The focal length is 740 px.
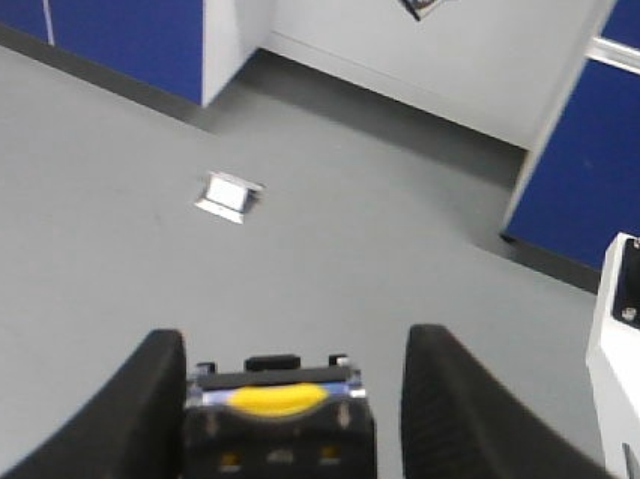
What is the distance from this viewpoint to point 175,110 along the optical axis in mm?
1868

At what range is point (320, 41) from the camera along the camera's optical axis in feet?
6.363

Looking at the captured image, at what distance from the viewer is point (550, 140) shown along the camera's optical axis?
131.6 cm

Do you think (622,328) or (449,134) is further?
(449,134)

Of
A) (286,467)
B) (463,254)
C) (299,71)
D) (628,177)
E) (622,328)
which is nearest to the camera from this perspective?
(286,467)

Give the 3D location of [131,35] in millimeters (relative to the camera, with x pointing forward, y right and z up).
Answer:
(1661, -430, 467)

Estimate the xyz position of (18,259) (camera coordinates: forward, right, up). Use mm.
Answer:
(1469, -598, -38)

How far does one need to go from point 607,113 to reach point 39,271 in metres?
1.072

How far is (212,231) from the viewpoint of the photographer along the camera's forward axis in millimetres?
1613

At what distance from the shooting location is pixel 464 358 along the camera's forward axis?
0.350 ft

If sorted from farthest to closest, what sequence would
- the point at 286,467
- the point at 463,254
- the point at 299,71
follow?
the point at 299,71 → the point at 463,254 → the point at 286,467

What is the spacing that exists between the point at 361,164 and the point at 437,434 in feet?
5.813

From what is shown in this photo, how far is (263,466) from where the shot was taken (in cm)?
10.3

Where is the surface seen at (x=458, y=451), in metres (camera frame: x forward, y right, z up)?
(0.093, 0.017, -0.026)

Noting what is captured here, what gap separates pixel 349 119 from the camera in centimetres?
199.0

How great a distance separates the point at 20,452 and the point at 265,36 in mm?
1220

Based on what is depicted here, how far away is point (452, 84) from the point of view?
6.131 feet

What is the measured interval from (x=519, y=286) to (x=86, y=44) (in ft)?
3.722

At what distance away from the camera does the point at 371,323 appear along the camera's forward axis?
1.385m

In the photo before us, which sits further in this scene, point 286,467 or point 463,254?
point 463,254

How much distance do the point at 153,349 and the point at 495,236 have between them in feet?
4.631

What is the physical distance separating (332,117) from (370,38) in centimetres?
23.5

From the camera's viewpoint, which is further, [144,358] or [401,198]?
[401,198]
